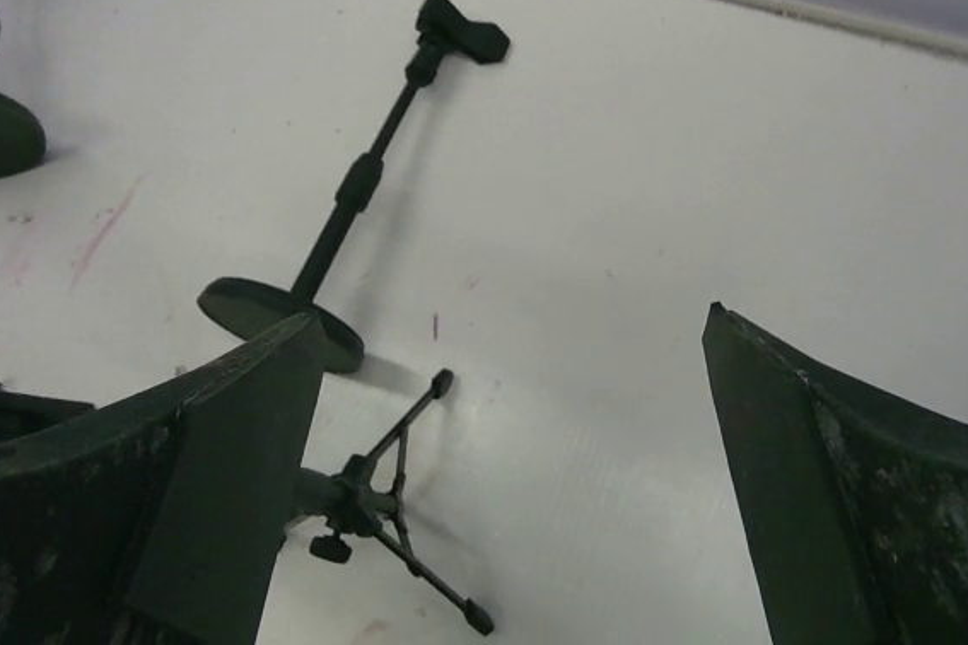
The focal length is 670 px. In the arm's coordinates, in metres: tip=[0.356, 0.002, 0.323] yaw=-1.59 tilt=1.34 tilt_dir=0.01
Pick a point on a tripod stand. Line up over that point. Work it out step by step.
Tripod stand: pixel (355, 509)
Spot straight below the gripper: (589, 489)
Offset right in the picture ~ -0.116 m
Offset up in the picture ~ -0.017 m
Picture right, in the arm's axes = (cos(yaw), sin(yaw)) = (cos(-1.59), sin(-1.59)) = (-0.019, -1.000)
Picture up, in the arm's axes = (-sin(yaw), cos(yaw)) = (1.000, -0.019)
Move = offset right * picture right + offset up * picture up = -0.116 * (-0.019, -1.000) + (-0.017) * (1.000, -0.019) = (-0.015, 0.116) m
Goal = tip + move = (0.356, 0.002) + (-0.015, 0.116) = (0.341, 0.118) m
Distance to move = sqrt((-0.015)**2 + 0.116**2) = 0.117 m
Already lined up (within 0.02 m)? 0.117 >= 0.02, so no
